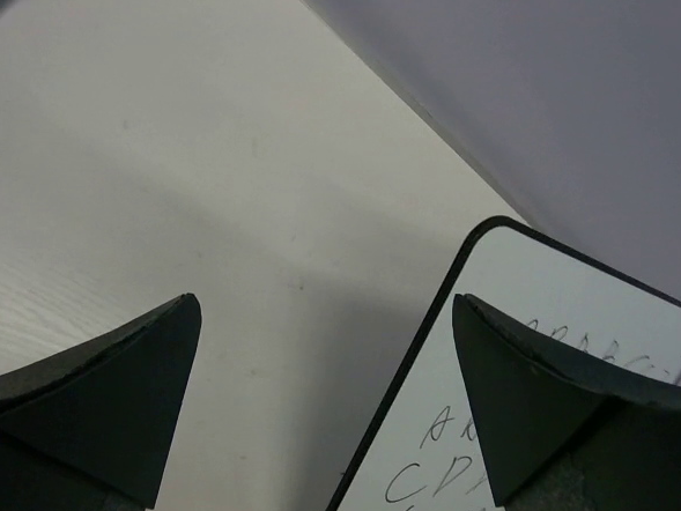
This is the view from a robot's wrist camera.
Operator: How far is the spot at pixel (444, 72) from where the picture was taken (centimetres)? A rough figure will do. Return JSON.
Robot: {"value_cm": 56}
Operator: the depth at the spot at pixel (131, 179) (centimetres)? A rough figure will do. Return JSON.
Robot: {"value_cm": 34}
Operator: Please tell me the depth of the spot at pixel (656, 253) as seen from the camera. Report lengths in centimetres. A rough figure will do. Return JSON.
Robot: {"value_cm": 73}
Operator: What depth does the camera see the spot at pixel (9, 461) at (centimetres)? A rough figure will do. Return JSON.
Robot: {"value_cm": 7}
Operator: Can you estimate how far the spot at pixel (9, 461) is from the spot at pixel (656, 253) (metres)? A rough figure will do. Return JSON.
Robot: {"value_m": 0.87}
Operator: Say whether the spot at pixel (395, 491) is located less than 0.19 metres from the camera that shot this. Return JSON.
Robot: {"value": false}
